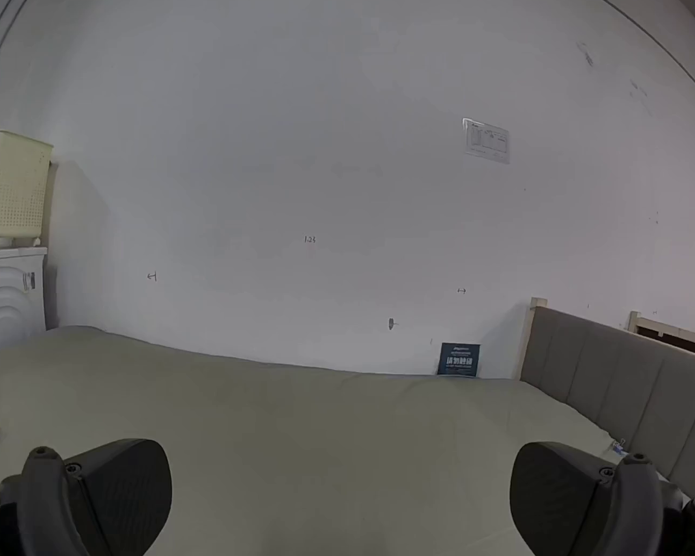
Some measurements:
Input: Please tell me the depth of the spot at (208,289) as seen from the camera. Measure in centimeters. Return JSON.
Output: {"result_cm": 108.9}
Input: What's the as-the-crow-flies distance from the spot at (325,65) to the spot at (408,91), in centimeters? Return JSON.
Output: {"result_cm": 35.2}
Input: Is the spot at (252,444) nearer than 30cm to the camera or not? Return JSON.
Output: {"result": false}
